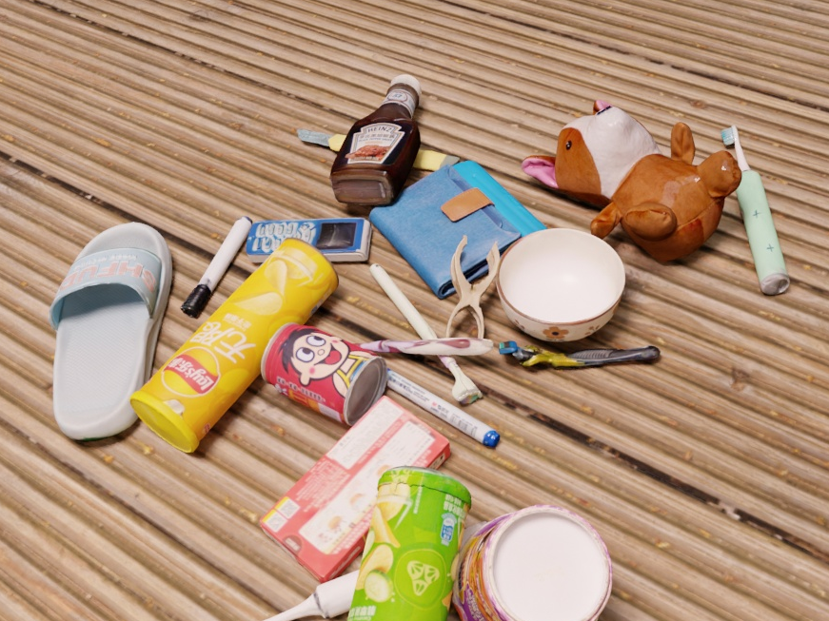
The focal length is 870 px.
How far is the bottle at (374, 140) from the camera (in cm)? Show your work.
Edge pixels: (413, 76), (352, 205)
Real size across the view ≈ 15.4 cm
Size in pixels = √((413 − 352)² + (205 − 76)²) = 143 px
Distance from the camera = focal length × real size / size in pixels = 870 × 15.4 / 143 = 93.7 cm
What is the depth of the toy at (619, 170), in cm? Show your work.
Edge pixels: (561, 129), (716, 229)
Real size across the view ≈ 17.9 cm
Size in pixels = √((716 − 561)² + (229 − 129)²) = 184 px
Distance from the camera = focal length × real size / size in pixels = 870 × 17.9 / 184 = 84.6 cm
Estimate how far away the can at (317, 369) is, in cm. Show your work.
Edge pixels: (267, 344), (380, 397)
Real size across the view ≈ 10.9 cm
Size in pixels = √((380 − 267)² + (397 − 344)²) = 125 px
Distance from the camera = focal length × real size / size in pixels = 870 × 10.9 / 125 = 75.9 cm
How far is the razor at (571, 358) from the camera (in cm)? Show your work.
Edge pixels: (498, 351), (659, 357)
Real size across the view ≈ 14.3 cm
Size in pixels = √((659 − 498)² + (357 − 351)²) = 161 px
Distance from the camera = focal length × real size / size in pixels = 870 × 14.3 / 161 = 77.3 cm
